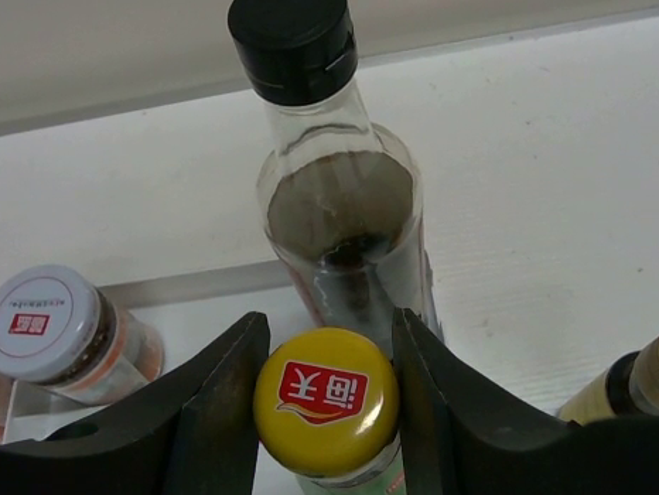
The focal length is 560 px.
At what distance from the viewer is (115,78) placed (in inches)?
19.93

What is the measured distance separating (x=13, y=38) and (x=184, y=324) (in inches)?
11.17

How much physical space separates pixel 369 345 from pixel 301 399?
1.9cm

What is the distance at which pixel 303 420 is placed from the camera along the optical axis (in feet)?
0.36

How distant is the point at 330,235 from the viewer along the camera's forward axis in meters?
0.20

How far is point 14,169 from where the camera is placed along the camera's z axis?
48.7cm

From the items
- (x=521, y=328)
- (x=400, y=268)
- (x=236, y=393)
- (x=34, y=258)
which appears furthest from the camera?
(x=34, y=258)

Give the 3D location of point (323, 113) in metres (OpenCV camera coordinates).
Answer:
(-0.002, -0.037, 0.155)

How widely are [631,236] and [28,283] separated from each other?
0.37m

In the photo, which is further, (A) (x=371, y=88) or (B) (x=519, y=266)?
(A) (x=371, y=88)

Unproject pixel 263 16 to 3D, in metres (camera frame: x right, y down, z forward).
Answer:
(-0.016, -0.058, 0.139)

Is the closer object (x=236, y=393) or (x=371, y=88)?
(x=236, y=393)

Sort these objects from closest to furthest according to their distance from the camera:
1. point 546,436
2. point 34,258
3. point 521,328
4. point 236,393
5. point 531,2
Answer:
point 546,436 < point 236,393 < point 521,328 < point 34,258 < point 531,2

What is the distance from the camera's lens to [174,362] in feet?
1.21

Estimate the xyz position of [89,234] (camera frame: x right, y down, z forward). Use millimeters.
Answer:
(-187, -10, 439)

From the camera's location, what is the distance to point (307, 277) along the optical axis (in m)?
0.22

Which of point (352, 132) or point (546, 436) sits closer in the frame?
point (546, 436)

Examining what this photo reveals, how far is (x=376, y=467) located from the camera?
12.1 cm

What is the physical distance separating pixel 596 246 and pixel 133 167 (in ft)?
1.18

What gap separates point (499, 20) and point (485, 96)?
0.298ft

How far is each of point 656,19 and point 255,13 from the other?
1.441ft

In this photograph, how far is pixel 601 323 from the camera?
33.7cm

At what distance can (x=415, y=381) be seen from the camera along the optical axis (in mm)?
98
